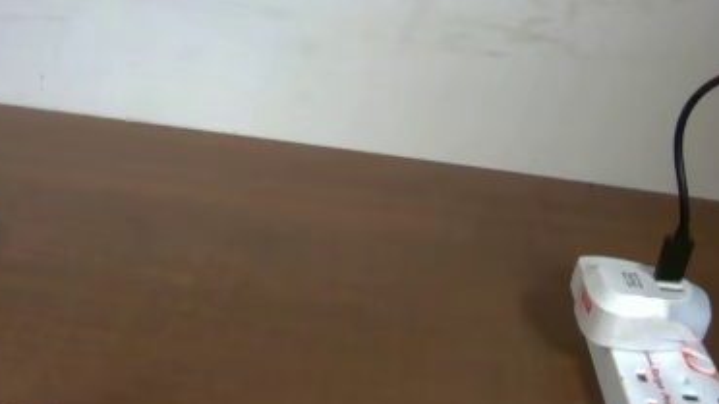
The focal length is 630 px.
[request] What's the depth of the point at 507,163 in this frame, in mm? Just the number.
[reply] 631
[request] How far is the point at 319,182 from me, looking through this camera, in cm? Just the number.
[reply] 56.5
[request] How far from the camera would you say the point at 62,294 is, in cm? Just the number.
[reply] 38.9
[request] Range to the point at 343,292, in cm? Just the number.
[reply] 41.9
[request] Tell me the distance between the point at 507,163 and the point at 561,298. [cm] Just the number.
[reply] 22.1
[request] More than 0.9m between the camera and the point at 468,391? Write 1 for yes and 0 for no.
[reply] 0
